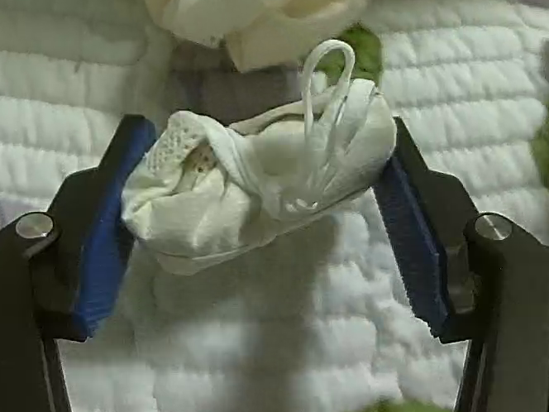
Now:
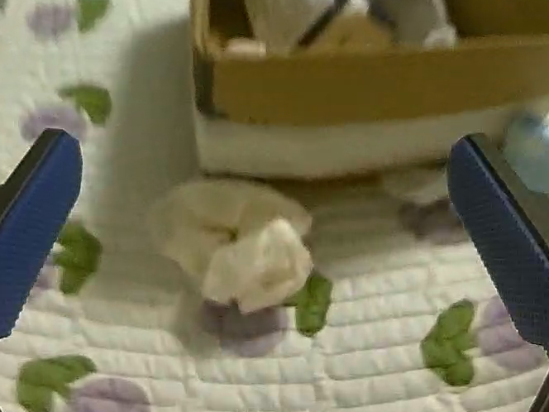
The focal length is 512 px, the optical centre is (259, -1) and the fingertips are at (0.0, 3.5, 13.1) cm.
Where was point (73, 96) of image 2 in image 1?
out of view
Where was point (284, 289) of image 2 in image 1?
[325, 17]
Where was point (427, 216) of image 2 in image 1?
out of view
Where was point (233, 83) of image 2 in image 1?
out of view
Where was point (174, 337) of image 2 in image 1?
[113, 121]
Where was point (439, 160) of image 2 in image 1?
out of view
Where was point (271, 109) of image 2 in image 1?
out of view
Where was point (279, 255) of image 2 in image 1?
out of view
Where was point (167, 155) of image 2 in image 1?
out of view
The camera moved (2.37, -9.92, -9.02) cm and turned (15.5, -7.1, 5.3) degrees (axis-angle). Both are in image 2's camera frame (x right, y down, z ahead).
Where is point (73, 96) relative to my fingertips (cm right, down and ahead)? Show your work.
In image 1: out of view, so can't triangulate
Depth by eye: about 33.1 cm
Right of the camera: about -12.8 cm
Down from the camera: about 6.6 cm
From the fingertips = (right, down, depth) - fingertips = (-12.8, 6.6, 33.1) - (0.0, 3.5, 13.1) = (-12.8, 3.1, 20.0) cm
Would the fingertips close on that exact spot? no
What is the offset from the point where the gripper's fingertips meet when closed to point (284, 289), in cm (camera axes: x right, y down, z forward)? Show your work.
In image 1: (325, 17)
Lens distortion: too large to triangulate
Depth by eye: about 20.9 cm
Right of the camera: about 1.2 cm
Down from the camera: about 13.4 cm
From the fingertips = (right, down, depth) - fingertips = (1.2, 13.4, 20.9) - (0.0, 3.5, 13.1) = (1.2, 9.9, 7.8) cm
Would the fingertips close on that exact spot? no
